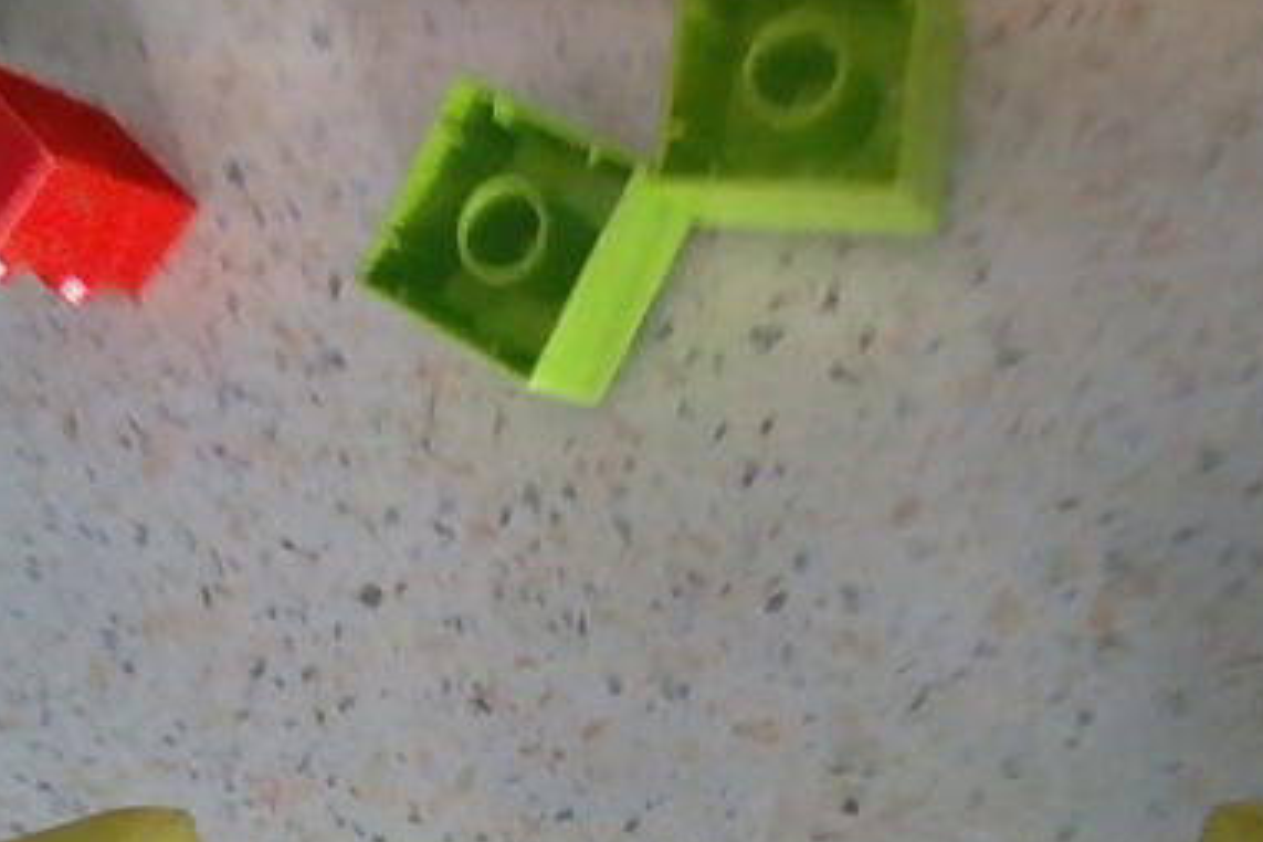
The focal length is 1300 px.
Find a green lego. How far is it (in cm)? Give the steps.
Pixel: (528, 240)
Edge pixels: (404, 183), (649, 309)
Size in pixels = √((649 - 404)² + (309 - 183)²) = 276 px
Real size ≈ 3.7 cm
Depth = focal length × real size / size in pixels = 1300 × 3.7 / 276 = 17.4 cm
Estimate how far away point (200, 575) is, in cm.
20.5
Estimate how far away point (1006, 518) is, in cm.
16.0
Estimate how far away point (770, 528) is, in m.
0.171
